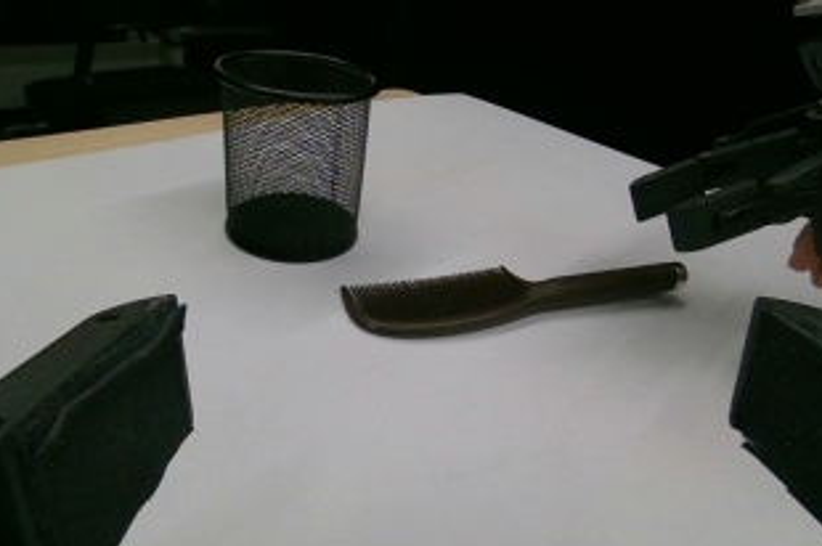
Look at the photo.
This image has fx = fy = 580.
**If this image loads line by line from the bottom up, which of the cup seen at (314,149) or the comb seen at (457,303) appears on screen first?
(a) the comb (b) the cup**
a

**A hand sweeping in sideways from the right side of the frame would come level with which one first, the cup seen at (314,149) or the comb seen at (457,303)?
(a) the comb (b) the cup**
a

